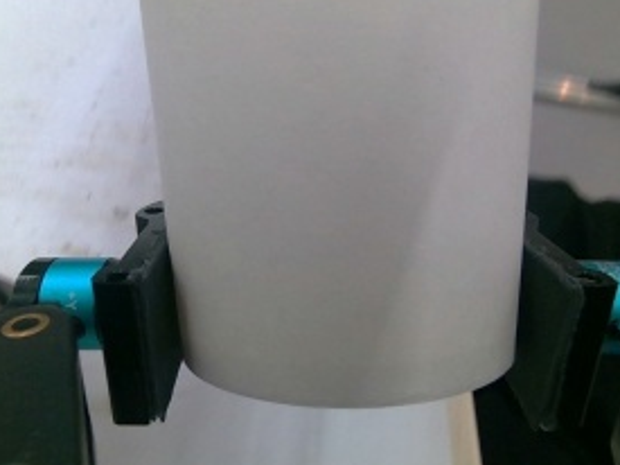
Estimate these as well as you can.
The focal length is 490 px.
**How far back from the lens is the spot at pixel (104, 229)?**
0.24 meters

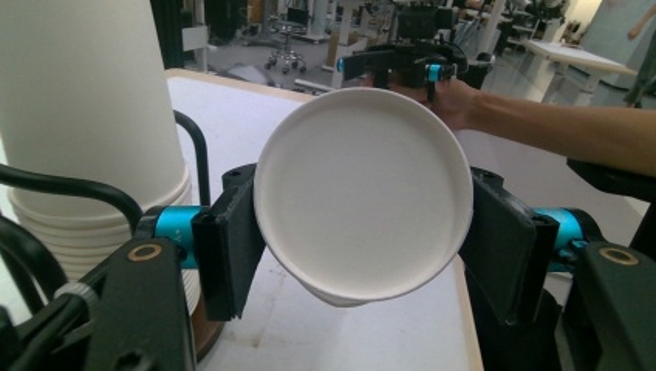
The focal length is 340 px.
**How far back from the lens is the spot at pixel (441, 87)?**
0.41 meters

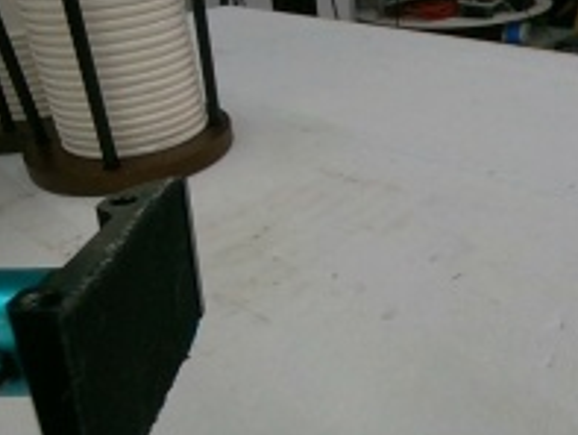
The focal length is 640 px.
**How far back from the lens is the spot at pixel (350, 121)?**
0.37 meters

